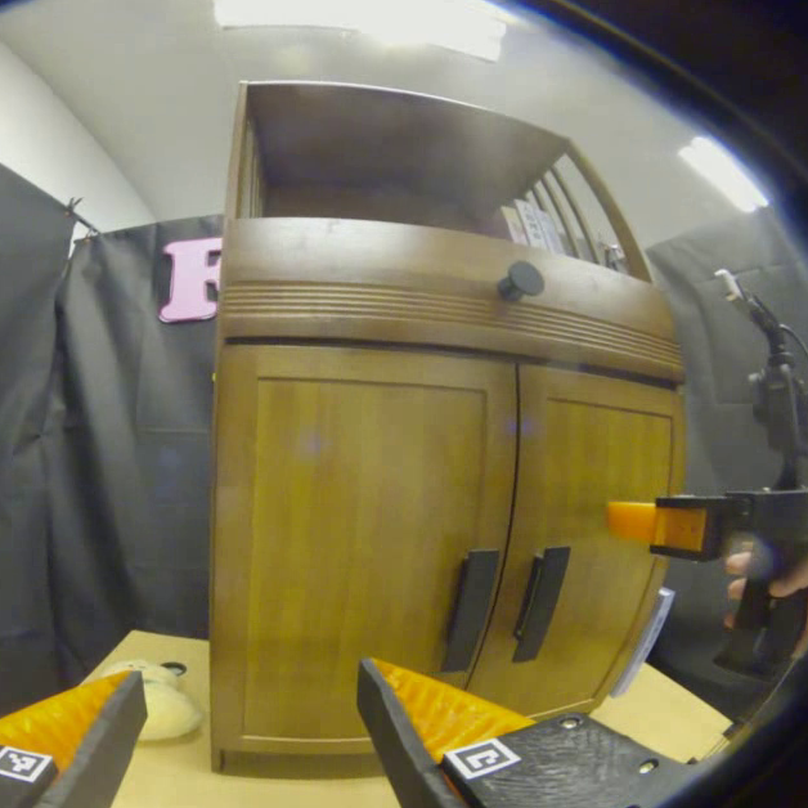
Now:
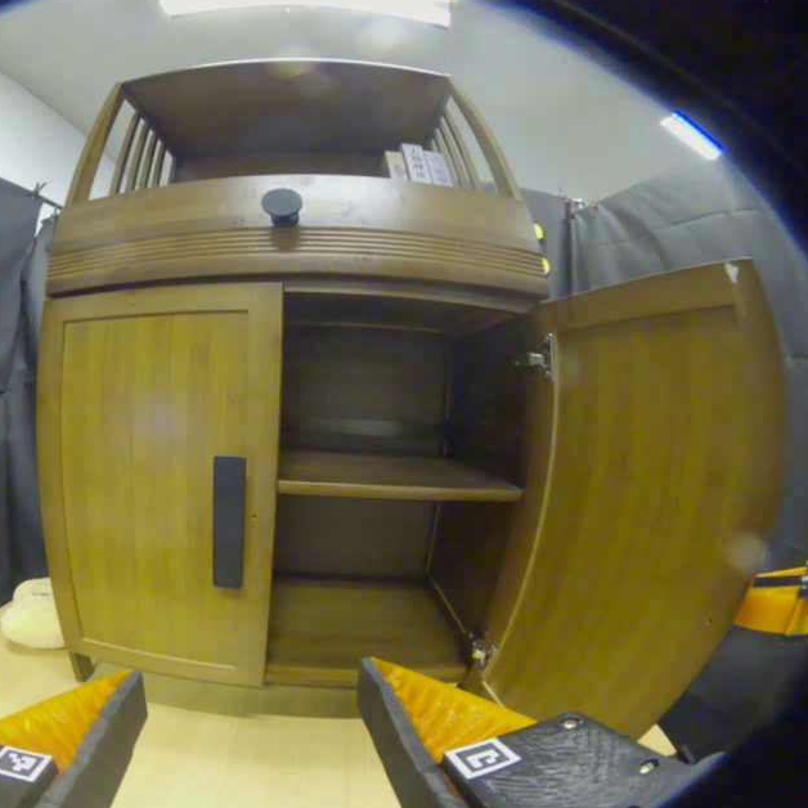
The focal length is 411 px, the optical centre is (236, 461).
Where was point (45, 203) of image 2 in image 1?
[79, 222]
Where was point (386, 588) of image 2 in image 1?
hidden
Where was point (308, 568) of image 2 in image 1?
hidden
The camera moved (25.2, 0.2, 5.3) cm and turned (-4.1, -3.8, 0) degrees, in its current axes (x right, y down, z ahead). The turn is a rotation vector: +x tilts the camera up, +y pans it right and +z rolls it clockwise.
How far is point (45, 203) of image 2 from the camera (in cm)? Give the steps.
In image 1: (79, 222)
Lens distortion: too large to triangulate
Estimated depth ≈ 133.7 cm
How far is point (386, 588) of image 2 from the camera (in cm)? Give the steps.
In image 1: hidden, so can't triangulate
Estimated depth ≈ 73.3 cm
